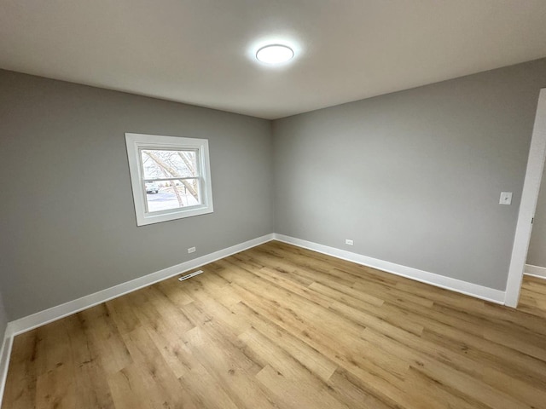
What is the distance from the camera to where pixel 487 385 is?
146cm

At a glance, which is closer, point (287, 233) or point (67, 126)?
point (67, 126)

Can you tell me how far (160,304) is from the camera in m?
2.44

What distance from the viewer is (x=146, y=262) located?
2834mm

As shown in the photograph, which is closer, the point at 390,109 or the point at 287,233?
the point at 390,109

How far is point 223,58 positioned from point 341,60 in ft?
3.34

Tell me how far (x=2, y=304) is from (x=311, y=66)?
353cm

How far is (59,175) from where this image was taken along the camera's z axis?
216 centimetres

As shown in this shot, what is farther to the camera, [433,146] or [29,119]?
[433,146]

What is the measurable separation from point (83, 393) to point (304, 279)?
7.51 ft

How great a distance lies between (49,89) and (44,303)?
2122mm

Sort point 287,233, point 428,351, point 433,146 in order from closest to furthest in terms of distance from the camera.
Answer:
1. point 428,351
2. point 433,146
3. point 287,233

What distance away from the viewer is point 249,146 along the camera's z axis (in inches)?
153

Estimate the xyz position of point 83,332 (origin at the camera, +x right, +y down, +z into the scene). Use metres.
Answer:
(-1.81, 1.22, 2.03)

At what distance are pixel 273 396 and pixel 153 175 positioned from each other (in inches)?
109

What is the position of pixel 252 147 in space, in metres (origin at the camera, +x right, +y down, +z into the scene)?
(-0.39, -1.05, 3.94)

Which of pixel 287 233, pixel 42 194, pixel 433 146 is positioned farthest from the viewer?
pixel 287 233

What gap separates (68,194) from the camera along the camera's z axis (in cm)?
222

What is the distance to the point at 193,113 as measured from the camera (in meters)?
3.09

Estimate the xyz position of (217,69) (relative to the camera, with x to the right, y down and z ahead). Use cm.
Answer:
(-51, -125, 197)

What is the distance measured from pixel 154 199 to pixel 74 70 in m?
1.56

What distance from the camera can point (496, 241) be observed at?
228 cm

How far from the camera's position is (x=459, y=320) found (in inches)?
81.7
